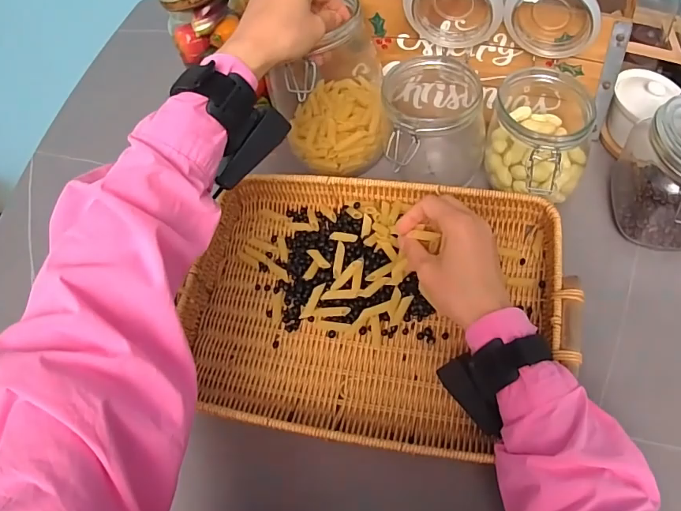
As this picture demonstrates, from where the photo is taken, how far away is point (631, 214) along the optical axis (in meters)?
0.441

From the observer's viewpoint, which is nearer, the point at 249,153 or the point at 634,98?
the point at 249,153

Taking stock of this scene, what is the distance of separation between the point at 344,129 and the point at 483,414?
0.311 metres

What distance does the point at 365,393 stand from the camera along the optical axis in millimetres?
426

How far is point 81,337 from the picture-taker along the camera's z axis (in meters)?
0.233

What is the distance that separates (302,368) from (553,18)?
1.354 feet

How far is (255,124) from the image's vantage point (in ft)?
1.120

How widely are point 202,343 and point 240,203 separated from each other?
0.163 metres

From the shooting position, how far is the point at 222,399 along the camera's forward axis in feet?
1.454

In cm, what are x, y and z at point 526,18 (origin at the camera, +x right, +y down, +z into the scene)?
(17.6, -23.1, 40.3)

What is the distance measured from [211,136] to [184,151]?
2.2cm

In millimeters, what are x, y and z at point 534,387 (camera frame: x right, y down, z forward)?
(132, 90, 304)

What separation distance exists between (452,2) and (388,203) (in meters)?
0.213

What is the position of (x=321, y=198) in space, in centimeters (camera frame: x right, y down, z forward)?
(-2.0, -6.1, 52.0)

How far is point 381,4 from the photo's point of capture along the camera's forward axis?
1.466ft

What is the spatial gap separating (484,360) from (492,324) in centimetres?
3.0

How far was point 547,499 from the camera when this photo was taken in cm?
26.1

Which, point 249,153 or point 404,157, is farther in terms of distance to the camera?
point 404,157

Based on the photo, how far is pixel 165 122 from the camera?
28.1 cm

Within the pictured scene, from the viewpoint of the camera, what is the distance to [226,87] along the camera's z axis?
0.295m
